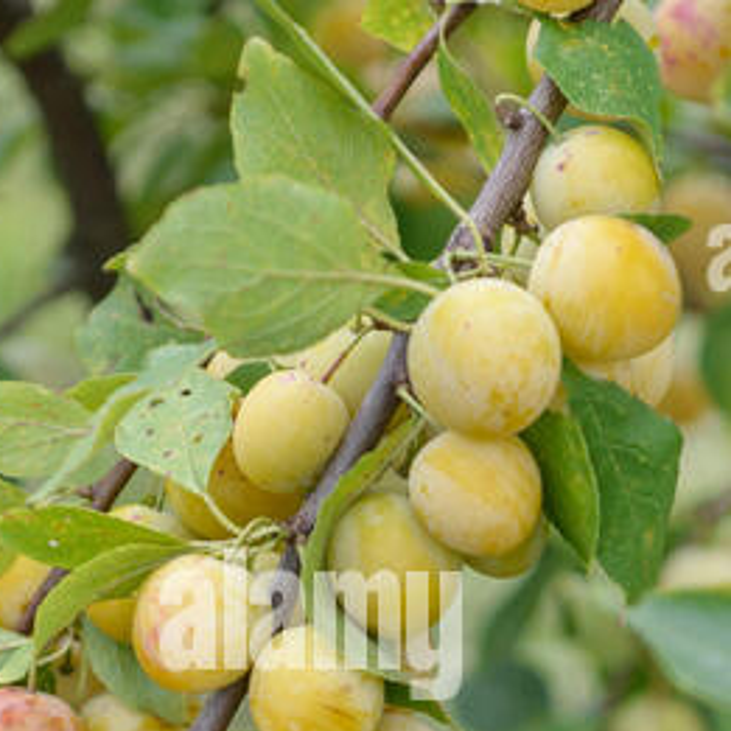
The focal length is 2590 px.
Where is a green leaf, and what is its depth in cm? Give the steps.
Location: (261, 264)
Edges: (133, 253), (382, 273)
Size in the image = √((382 − 133)² + (273 − 253)²) = 250 px
Actual size ≈ 4.6 cm
Depth = focal length × actual size / size in the image = 2590 × 4.6 / 250 = 47.7 cm
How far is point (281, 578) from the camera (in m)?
0.512
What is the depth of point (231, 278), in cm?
47.3
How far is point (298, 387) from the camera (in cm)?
51.1
